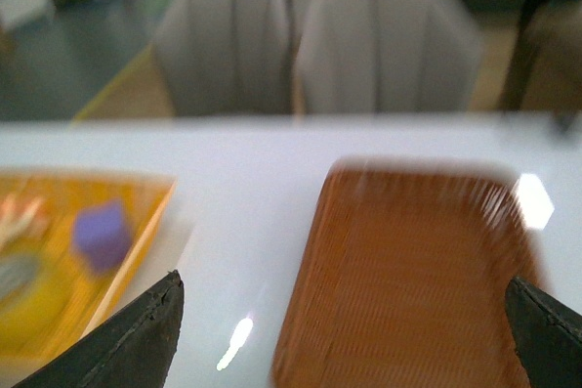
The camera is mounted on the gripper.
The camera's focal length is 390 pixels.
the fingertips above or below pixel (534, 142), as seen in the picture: Below
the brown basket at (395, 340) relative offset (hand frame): Right: 0.077 metres, down: 0.258 metres, forward: 0.199 metres
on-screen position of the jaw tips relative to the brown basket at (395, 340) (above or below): Above
